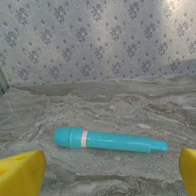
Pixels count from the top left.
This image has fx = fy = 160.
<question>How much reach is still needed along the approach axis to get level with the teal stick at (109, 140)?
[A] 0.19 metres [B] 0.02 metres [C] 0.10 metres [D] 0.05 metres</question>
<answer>A</answer>
